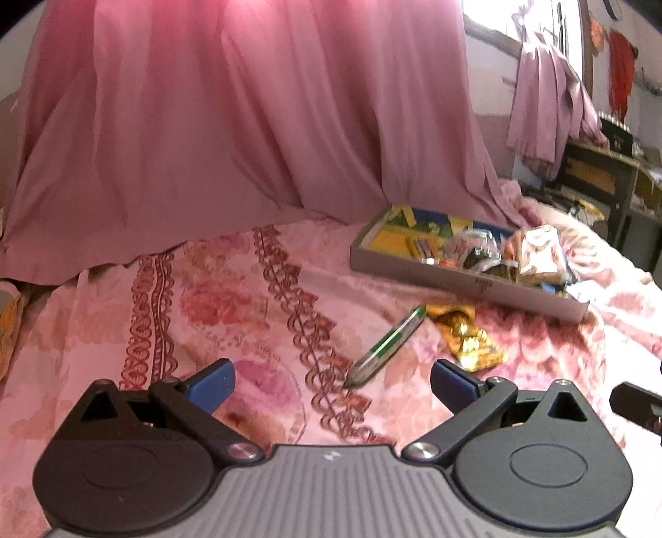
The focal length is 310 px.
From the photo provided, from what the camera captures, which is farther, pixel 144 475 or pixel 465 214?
pixel 465 214

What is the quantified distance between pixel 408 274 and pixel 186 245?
336mm

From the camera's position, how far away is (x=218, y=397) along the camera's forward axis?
114 millimetres

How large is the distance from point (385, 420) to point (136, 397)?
20.0cm

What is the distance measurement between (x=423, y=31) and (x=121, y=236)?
2.582 ft

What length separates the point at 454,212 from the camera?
70.2 centimetres

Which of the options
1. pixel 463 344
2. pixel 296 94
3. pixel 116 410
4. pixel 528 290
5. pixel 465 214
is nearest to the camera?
pixel 116 410

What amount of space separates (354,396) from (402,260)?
0.209 metres

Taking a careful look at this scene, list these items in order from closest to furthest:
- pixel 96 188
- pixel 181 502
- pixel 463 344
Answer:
pixel 181 502 < pixel 463 344 < pixel 96 188

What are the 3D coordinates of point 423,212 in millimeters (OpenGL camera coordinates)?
(187, 156, -601)

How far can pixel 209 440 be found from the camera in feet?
0.205

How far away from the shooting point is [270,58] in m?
0.439

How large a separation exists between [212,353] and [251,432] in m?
0.100

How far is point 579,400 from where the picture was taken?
0.221 feet

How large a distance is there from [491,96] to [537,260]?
68.0 centimetres

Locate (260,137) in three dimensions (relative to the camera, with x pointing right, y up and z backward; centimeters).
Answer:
(-14.3, 29.7, -54.3)

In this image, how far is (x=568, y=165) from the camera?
82.6 centimetres

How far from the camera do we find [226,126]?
529 mm

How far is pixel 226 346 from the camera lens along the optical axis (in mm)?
287

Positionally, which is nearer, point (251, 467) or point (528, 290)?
point (251, 467)

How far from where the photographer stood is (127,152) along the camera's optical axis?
0.426 metres

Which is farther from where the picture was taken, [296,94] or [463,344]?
[296,94]

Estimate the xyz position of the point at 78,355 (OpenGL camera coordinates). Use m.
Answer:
(-0.251, -0.067, -0.219)
